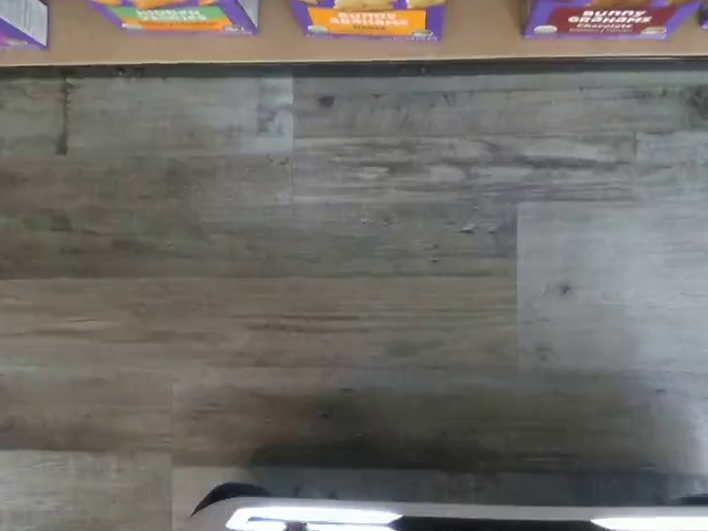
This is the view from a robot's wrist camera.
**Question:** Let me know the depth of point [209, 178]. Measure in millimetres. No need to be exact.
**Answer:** Around 761 millimeters.

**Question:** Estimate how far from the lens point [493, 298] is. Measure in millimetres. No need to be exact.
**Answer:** Its depth is about 735 millimeters.

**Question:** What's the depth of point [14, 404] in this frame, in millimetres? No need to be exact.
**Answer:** Close to 782 millimeters.

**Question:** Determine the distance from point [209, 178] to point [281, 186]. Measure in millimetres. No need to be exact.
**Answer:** roughly 83 millimeters

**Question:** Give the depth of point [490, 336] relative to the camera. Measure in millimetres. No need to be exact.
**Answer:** I'd say 736 millimeters.

